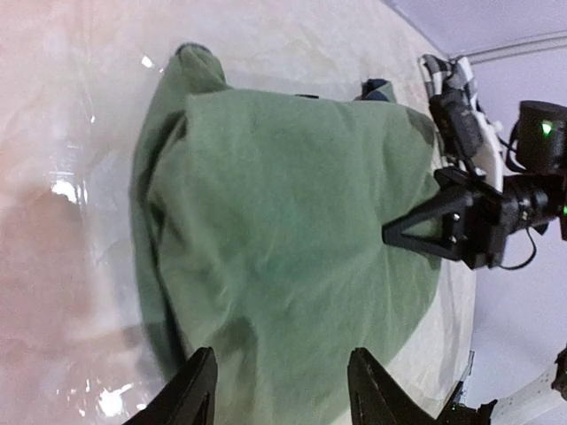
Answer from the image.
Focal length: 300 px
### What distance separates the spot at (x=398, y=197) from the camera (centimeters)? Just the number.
22.4

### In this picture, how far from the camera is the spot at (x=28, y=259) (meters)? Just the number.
0.090

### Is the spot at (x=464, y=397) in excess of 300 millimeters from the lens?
yes

